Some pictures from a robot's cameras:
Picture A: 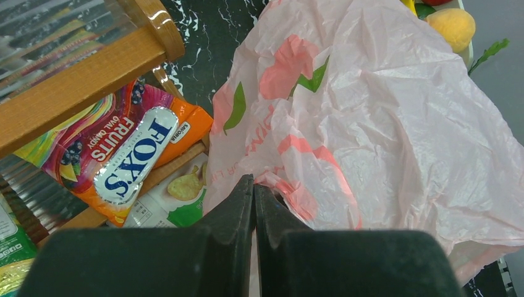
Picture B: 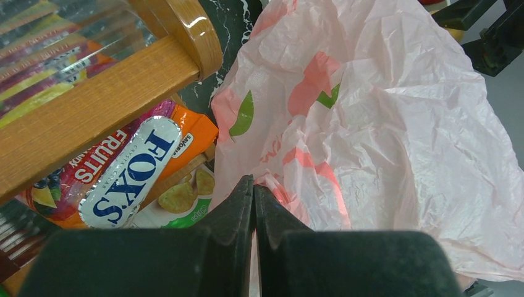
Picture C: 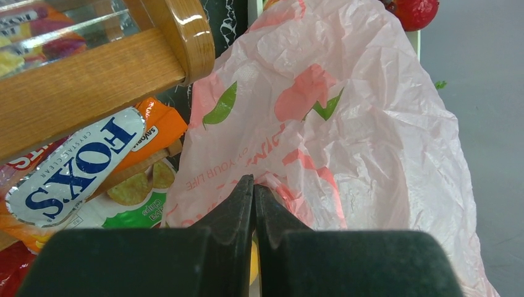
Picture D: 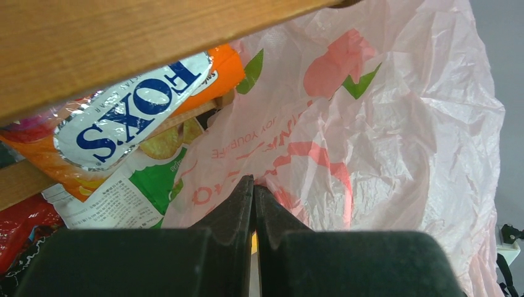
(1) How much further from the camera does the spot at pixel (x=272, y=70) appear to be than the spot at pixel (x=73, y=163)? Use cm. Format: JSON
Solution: {"value_cm": 5.7}
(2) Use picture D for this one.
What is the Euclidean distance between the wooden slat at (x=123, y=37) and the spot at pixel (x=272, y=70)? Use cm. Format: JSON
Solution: {"value_cm": 16.0}
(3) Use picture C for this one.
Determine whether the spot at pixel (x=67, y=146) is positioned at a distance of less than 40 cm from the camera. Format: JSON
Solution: {"value": true}
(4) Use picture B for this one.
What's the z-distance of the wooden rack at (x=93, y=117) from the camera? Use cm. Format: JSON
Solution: {"value_cm": 9.7}
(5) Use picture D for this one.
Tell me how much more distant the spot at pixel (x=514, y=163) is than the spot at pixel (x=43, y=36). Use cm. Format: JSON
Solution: {"value_cm": 44.7}
